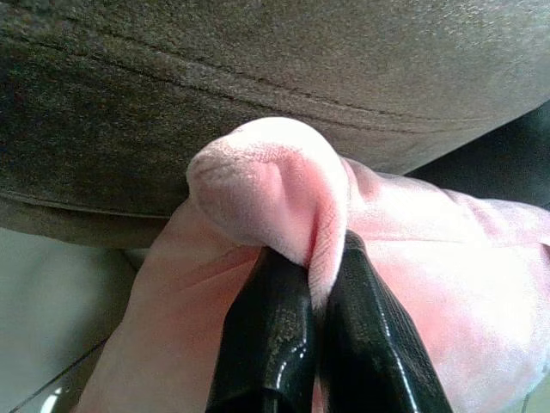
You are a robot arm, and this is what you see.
| measured depth of the point at <505, 371> | 5 inches |
| the point at <39, 131> distance from viewpoint | 5 inches |
| the point at <269, 30> or the point at <297, 283> in front | the point at <297, 283> |
